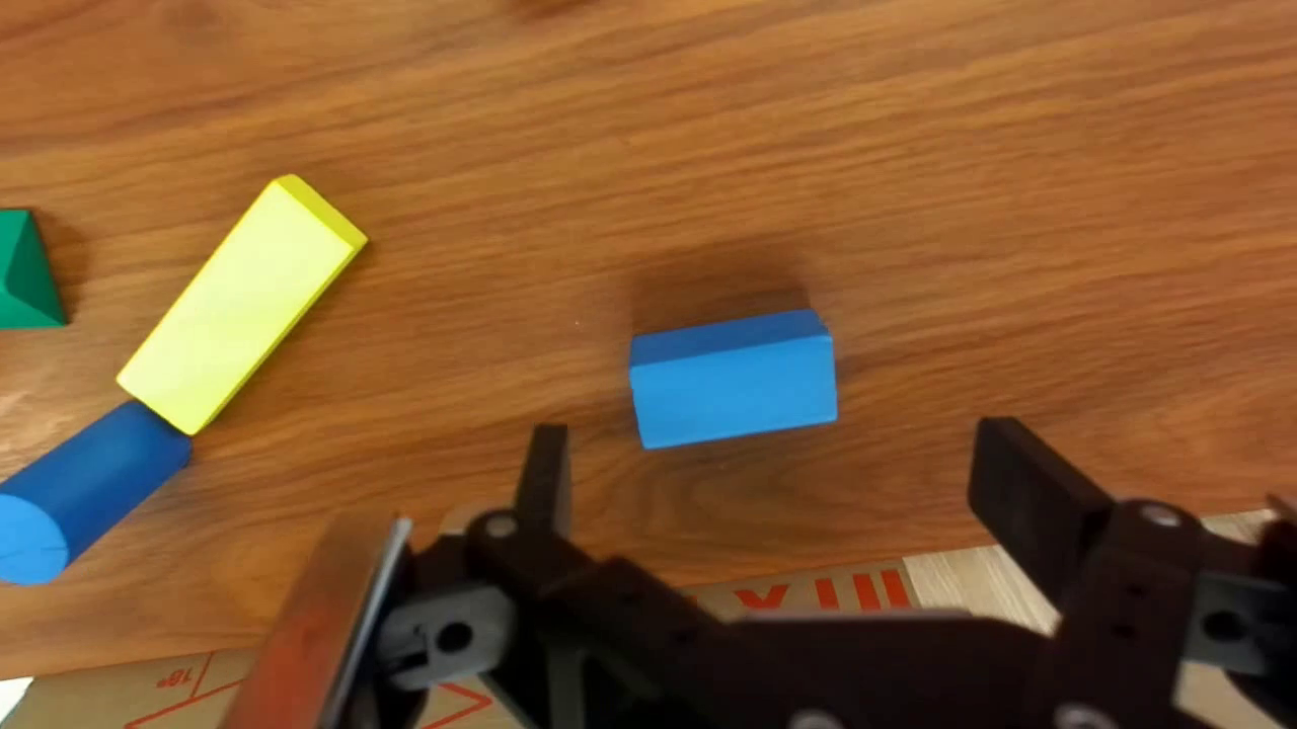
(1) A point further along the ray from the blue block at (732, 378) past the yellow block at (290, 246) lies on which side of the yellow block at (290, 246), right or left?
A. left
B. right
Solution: A
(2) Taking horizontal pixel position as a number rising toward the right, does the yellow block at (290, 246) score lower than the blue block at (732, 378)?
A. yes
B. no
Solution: A
